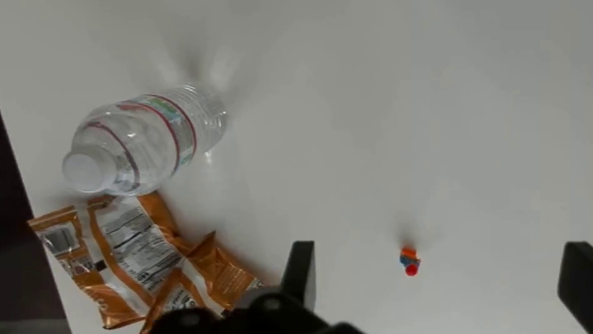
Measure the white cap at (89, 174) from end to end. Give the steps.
Physical span ≈ 2.7 cm
Edge pixels: (89, 146), (89, 192)
Span in the image = 192 - 146 = 46 px
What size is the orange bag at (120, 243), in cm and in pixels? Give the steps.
Physical span ≈ 11.8 cm
Edge pixels: (73, 279), (167, 210)
Span in the image = √((167 - 73)² + (279 - 210)²) = 117 px
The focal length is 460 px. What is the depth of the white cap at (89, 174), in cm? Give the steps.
Distance = focal length × physical span / span in the image = 460 × 2.7 / 46 = 27.0 cm
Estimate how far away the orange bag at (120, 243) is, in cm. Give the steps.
Distance = focal length × physical span / span in the image = 460 × 11.8 / 117 = 46.4 cm
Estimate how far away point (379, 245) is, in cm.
50.2
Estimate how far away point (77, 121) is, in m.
0.460
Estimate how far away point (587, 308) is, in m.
0.142
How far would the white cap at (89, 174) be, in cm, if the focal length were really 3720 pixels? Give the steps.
Distance = focal length × physical span / span in the image = 3720 × 2.7 / 46 = 218.3 cm
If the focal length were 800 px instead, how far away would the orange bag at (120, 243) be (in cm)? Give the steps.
Distance = focal length × physical span / span in the image = 800 × 11.8 / 117 = 80.7 cm
